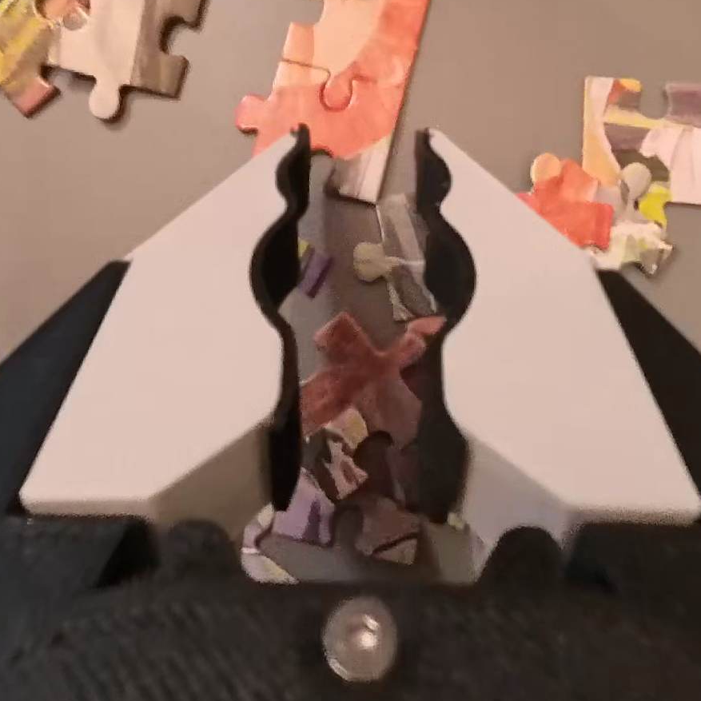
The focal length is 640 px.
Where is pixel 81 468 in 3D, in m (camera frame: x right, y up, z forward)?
(-0.027, -0.011, 0.072)

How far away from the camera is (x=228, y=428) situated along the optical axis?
0.07 m

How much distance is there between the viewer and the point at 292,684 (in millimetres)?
55

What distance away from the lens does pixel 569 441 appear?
7.3 cm

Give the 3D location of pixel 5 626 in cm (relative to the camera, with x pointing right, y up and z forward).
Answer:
(-2.9, -2.2, 6.2)

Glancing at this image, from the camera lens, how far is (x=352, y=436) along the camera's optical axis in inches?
6.42

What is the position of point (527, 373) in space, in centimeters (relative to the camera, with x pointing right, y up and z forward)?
(2.1, -0.2, 8.0)

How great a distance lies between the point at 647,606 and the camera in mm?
62

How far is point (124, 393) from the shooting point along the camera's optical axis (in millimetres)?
78

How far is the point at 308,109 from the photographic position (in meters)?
0.16

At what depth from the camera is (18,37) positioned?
156mm

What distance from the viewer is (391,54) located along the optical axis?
0.15 metres
